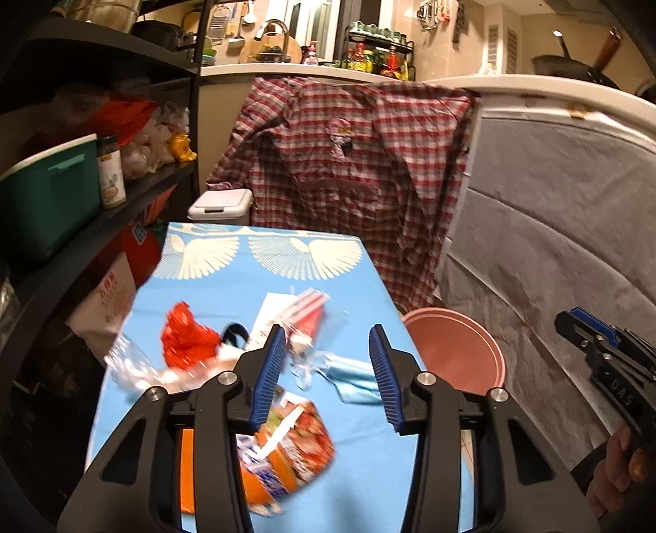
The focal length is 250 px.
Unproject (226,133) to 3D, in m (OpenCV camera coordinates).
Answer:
(-0.369, -0.482, 0.769)

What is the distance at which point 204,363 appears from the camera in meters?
0.248

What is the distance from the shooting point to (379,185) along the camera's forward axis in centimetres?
76.2

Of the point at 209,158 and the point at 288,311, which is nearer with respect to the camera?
the point at 288,311

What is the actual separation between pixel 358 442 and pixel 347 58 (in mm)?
1543

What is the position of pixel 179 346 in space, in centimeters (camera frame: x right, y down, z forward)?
(-17.9, 9.5, 25.4)

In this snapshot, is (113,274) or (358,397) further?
(113,274)

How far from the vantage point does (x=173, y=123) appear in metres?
0.671

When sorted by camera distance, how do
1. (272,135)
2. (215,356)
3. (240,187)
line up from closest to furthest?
(215,356), (272,135), (240,187)

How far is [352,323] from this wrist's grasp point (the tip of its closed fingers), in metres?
0.277

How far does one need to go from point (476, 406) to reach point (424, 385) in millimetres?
22

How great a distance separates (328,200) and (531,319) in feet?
2.359

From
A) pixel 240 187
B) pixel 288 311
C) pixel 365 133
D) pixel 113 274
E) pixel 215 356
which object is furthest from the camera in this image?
pixel 240 187

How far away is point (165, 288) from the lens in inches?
15.84

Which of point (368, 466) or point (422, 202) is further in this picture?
point (422, 202)

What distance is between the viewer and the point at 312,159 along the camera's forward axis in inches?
32.43

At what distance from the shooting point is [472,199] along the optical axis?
1.792ft

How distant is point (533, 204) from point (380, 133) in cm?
46.9

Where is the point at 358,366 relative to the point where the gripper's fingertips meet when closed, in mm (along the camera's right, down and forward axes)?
(37, 86, 159)

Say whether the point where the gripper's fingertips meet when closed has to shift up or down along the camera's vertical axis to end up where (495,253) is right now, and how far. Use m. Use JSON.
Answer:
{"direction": "up", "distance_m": 0.066}

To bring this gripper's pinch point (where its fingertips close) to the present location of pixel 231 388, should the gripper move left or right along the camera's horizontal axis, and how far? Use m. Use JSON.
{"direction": "left", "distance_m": 0.031}

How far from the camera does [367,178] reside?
0.770 m

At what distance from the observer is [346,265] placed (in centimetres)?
55.8

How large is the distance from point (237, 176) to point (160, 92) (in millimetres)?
490

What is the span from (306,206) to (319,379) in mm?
721

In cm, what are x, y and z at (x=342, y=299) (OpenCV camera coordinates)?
(2.6, 5.9, 45.2)

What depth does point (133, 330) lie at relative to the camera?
0.306 m
